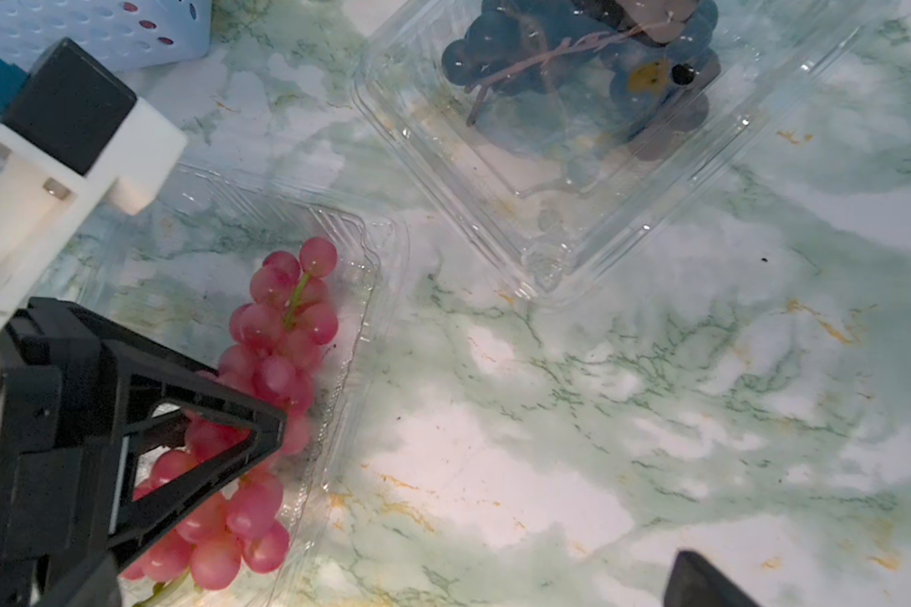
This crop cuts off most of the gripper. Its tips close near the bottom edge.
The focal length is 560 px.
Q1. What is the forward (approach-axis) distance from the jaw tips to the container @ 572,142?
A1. I'd say 205 mm.

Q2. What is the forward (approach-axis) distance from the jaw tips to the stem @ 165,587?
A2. I'd say 107 mm.

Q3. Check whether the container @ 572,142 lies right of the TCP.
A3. yes

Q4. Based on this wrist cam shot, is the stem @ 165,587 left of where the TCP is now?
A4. yes

